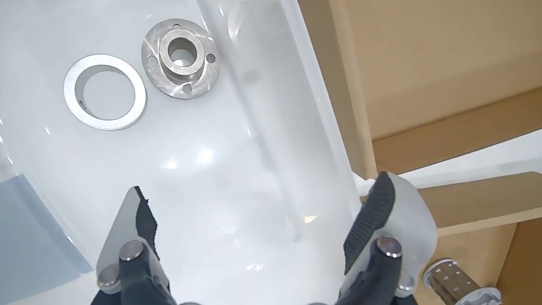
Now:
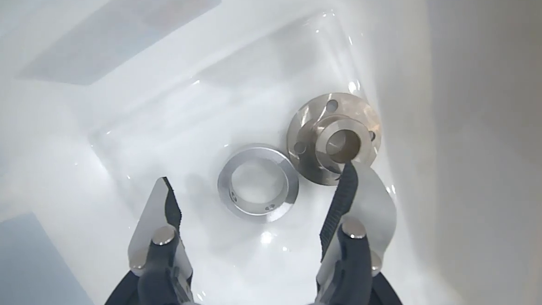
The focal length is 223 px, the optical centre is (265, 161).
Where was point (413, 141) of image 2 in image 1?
[285, 26]
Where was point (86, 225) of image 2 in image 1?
[37, 126]
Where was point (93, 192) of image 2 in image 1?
[40, 96]
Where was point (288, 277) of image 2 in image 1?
[204, 165]
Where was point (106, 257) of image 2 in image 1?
[55, 154]
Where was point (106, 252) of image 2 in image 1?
[55, 150]
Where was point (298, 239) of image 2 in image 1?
[206, 127]
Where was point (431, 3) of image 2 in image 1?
out of view
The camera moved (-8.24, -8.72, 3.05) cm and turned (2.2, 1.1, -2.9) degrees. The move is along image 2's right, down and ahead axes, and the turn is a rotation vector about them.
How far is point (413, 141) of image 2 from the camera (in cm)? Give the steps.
Match in image 1: (285, 26)
Lens distortion: small
With the camera's turn undone = (285, 26) rotated by (-2.2, -1.1, 2.9) degrees = (287, 39)
Parallax in x = 287 - 413 = -126 px
Pixels from centre = 287 - 265 = 22 px
Depth = (focal length * move right - pixels from centre * move ahead) / parallax = (223 * (-8.24) - 22 * 3.05) / (-126) = (-1837.52 - 67.1) / (-126) = -1904.62 / (-126) = 15.1 cm
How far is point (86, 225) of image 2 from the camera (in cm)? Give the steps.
Match in image 1: (37, 126)
Lens distortion: too large to triangulate
Depth by eye: about 16.9 cm
